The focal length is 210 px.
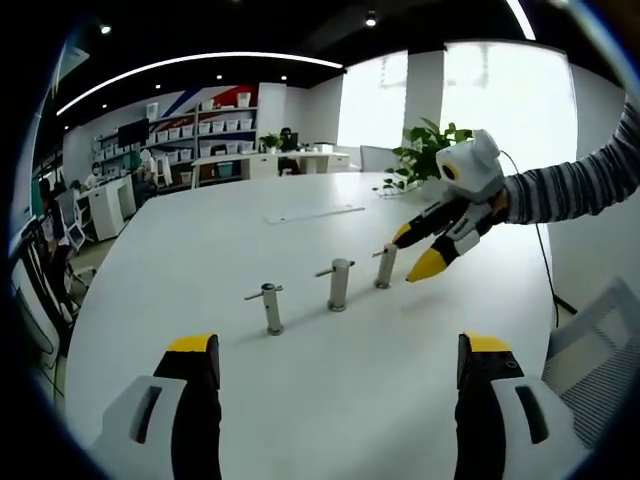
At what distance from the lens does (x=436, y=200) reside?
32.41 inches

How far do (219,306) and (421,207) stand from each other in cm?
70.3

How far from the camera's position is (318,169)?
137.32 inches

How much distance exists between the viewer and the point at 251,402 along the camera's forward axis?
0.136 meters

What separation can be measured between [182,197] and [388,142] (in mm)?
3259

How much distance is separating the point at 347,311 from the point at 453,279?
0.206m

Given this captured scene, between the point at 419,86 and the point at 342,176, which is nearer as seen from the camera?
the point at 342,176

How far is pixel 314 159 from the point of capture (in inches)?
136.99

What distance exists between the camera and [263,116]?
4.429m

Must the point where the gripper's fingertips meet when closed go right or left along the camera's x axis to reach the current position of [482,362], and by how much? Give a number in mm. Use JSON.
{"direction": "right", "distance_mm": 61}

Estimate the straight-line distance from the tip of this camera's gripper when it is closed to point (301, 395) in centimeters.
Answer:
8.7

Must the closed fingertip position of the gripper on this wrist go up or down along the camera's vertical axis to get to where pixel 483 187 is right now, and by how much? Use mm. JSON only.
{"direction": "up", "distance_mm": 122}

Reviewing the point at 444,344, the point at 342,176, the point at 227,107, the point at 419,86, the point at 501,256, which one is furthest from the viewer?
the point at 227,107

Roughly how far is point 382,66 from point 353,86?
0.878 meters

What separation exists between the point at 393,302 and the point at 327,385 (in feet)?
0.485

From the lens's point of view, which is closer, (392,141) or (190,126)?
(392,141)

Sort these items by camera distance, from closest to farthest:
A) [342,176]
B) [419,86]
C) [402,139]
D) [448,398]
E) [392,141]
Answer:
[448,398]
[342,176]
[419,86]
[402,139]
[392,141]

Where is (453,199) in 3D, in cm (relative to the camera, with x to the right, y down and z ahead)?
(16.0, -6.0, 24.5)

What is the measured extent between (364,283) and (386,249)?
2.47 inches

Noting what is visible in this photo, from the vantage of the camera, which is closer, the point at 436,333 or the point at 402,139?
the point at 436,333

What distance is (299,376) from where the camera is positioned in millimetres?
169

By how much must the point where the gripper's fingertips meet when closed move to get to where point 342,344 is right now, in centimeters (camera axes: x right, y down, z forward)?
(0.6, 4.7, 9.2)

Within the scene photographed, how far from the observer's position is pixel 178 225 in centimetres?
44.5

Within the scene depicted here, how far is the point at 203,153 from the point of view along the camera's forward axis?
386.2 centimetres

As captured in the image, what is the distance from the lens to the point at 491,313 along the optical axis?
244 millimetres

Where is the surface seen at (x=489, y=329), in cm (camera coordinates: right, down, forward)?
(21.6, 11.7, 21.7)

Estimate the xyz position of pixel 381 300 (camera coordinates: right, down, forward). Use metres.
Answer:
(0.065, 0.075, 0.274)
